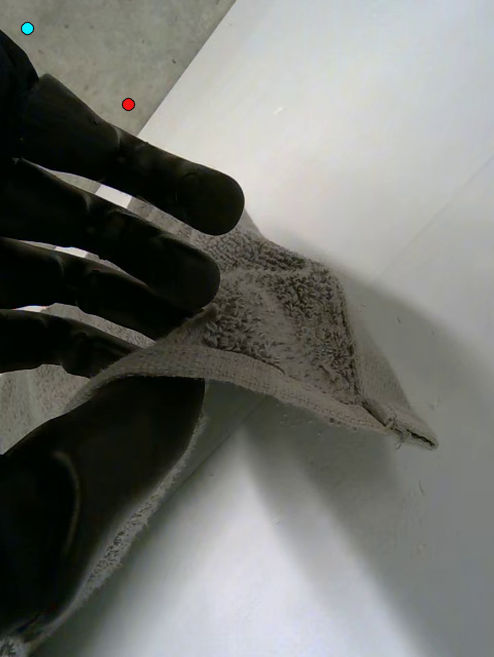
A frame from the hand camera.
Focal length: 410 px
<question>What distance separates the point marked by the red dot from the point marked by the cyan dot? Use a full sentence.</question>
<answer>Going straight from the point marked by the red dot to the point marked by the cyan dot covers 0.135 m.</answer>
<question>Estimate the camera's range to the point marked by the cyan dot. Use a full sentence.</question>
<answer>The camera sees the point marked by the cyan dot at a depth of 0.485 m.</answer>
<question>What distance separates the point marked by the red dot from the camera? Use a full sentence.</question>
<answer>The distance from the camera to the point marked by the red dot comes out to 0.565 m.</answer>
